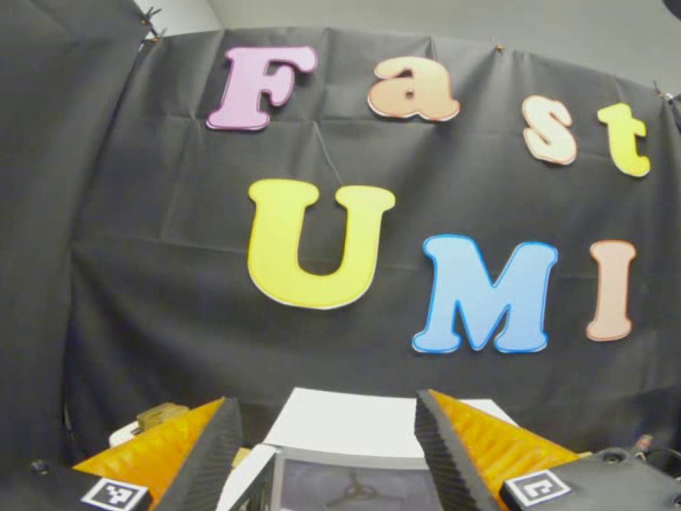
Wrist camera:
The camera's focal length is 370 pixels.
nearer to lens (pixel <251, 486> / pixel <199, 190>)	Pixel <251, 486>
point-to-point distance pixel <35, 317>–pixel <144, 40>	1.119 metres
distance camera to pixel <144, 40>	0.972 metres
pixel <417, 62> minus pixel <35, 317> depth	0.304 metres
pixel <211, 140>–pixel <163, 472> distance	0.991 metres
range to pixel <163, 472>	0.081 metres
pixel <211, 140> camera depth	0.918 metres
